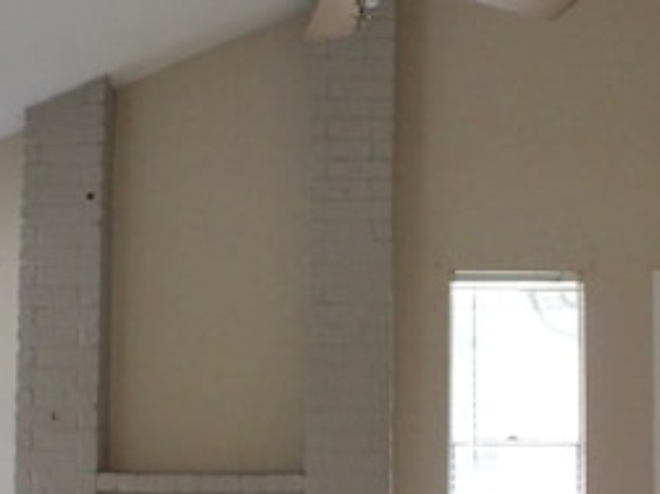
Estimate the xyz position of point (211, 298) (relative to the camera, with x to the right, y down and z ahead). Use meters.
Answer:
(-0.51, 0.22, 6.04)

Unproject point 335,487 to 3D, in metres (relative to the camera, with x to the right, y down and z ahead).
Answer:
(0.02, 0.98, 5.70)

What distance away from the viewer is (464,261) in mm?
5950

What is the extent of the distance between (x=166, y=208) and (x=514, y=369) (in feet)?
5.38

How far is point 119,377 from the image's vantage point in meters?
6.04

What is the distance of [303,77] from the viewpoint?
6102 mm

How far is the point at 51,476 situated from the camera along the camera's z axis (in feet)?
19.0

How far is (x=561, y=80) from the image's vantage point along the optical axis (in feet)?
19.8

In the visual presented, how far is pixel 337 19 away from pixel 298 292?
243 centimetres

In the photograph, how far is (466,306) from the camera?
598 centimetres

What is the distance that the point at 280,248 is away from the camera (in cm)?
604

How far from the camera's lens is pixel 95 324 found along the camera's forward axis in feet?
19.2

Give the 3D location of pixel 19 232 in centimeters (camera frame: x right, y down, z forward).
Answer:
(-135, -6, 612)

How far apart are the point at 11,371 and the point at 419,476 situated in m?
1.83

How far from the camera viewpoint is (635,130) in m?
5.99

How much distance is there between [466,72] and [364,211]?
0.77 metres

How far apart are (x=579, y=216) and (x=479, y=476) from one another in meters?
1.17

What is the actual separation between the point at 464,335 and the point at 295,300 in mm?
729
